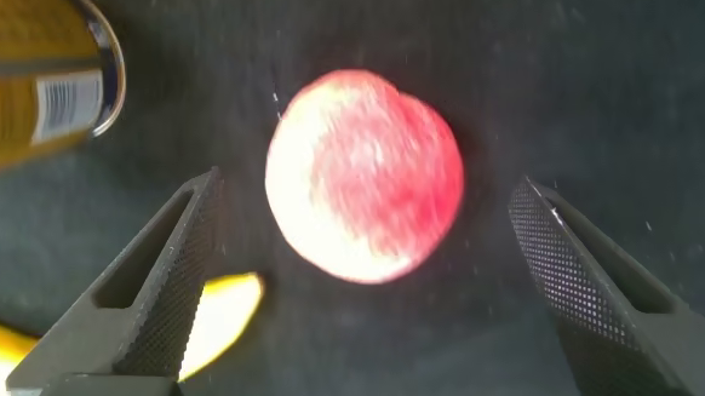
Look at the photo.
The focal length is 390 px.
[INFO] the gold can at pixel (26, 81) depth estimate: 11.2 centimeters
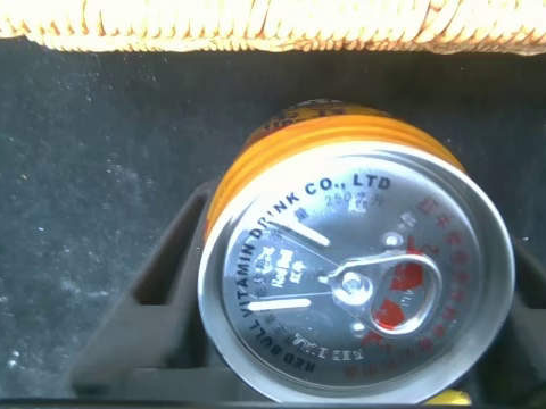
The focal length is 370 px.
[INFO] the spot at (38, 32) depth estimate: 7.9 centimeters
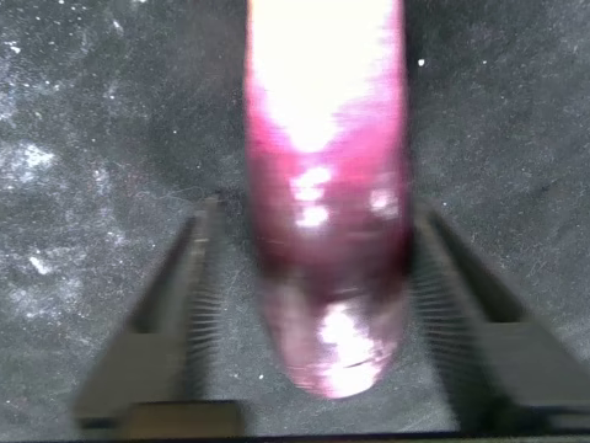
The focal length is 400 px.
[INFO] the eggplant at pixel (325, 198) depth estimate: 8.6 centimeters
